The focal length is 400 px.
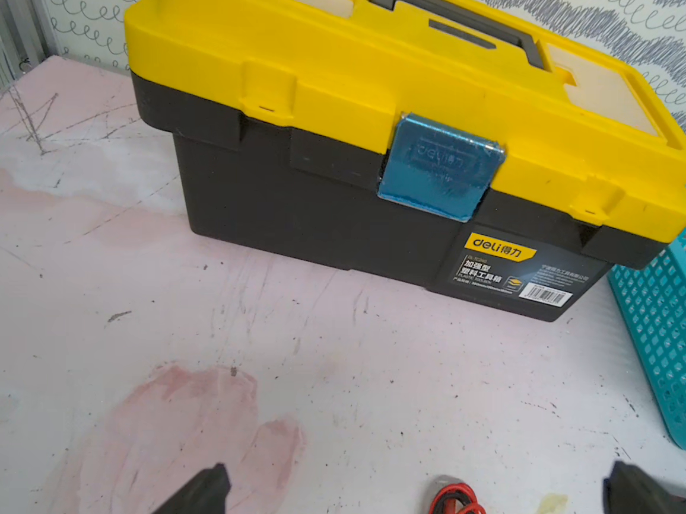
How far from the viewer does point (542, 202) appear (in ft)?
0.776

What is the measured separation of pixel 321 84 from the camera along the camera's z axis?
22.3cm

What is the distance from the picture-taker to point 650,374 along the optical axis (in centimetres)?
31.5

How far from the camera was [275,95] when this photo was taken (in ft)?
0.762

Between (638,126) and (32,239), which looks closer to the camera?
(638,126)

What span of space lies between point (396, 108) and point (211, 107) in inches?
4.03

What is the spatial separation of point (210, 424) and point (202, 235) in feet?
0.470

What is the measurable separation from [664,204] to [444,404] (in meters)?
0.197

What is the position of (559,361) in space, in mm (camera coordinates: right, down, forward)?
(191, 87, 322)

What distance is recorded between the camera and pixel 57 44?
506mm

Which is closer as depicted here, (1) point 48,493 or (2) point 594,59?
(1) point 48,493

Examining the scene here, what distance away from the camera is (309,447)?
257 millimetres

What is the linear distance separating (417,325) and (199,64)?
222 mm

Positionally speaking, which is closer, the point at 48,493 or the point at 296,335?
the point at 48,493

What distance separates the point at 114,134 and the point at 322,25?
0.902ft

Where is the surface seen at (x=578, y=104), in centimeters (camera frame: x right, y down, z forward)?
(15.0, -9.1, 23.2)

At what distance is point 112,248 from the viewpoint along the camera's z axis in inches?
13.09

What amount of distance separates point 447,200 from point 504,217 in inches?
1.64

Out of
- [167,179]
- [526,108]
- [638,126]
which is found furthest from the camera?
[167,179]

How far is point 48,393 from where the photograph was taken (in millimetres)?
262

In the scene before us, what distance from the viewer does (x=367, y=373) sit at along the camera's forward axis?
0.963ft

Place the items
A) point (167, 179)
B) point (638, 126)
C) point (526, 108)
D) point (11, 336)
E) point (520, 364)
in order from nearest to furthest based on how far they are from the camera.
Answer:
point (526, 108)
point (638, 126)
point (11, 336)
point (520, 364)
point (167, 179)

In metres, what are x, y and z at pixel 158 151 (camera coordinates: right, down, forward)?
(-0.162, -0.090, 0.406)
